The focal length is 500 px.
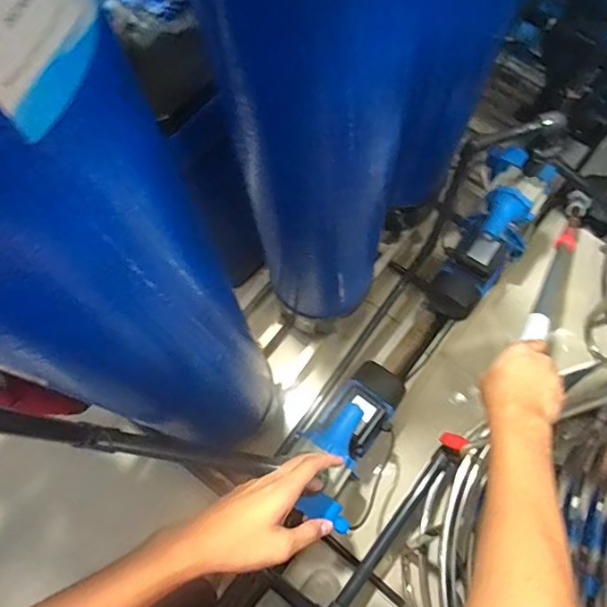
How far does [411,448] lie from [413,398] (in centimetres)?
15.1

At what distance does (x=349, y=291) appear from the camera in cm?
113.6

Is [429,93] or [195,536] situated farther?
[429,93]

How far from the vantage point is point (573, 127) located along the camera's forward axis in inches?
54.49

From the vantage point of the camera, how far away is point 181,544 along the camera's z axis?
0.40 meters

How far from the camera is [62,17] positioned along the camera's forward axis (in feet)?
0.80

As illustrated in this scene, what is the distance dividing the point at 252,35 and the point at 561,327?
135.8cm

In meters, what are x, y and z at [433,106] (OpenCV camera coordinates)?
(0.259, -0.392, 0.995)

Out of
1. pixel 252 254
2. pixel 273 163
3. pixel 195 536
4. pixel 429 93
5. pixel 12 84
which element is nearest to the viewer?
pixel 12 84

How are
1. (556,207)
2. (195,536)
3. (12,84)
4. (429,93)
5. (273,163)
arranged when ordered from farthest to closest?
(556,207) > (429,93) > (273,163) > (195,536) > (12,84)

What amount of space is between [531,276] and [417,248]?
380mm

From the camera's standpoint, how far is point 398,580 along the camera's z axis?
4.091 feet

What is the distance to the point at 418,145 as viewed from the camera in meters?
1.09

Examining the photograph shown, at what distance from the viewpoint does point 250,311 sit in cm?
150.0

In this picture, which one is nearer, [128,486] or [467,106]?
[467,106]

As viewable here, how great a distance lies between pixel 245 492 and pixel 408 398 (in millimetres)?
1047

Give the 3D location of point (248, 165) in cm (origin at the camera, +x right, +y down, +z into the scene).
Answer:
(-8.3, -20.8, 76.1)

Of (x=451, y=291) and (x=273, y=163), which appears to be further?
(x=451, y=291)

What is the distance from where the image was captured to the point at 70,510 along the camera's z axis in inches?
52.18

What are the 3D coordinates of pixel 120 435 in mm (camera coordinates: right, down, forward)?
(-295, 213, 816)

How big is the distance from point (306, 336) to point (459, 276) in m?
0.45

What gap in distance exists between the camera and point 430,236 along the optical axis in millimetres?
1405

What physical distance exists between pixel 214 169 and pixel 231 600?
1025 mm
